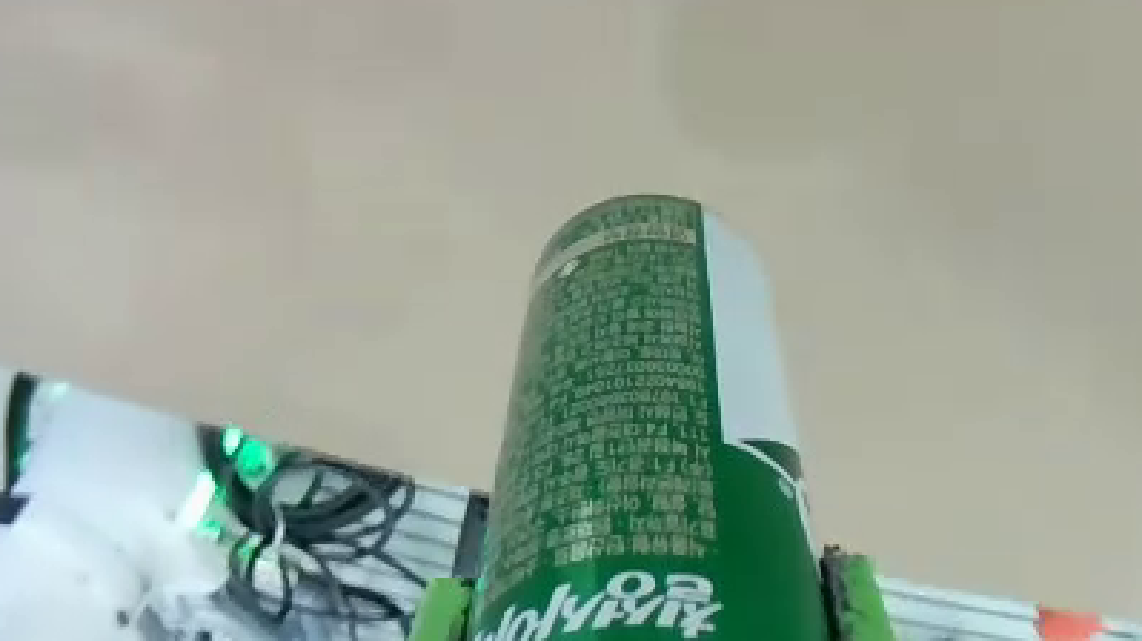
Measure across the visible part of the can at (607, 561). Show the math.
Real size ≈ 4.3 cm
Edges: (478, 581), (809, 531)
Size in the image = sqrt((809 - 478)^2 + (581 - 531)^2) = 335 px
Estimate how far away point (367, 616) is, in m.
0.737
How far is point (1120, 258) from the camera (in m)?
0.311
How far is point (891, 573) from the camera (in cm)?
43.3
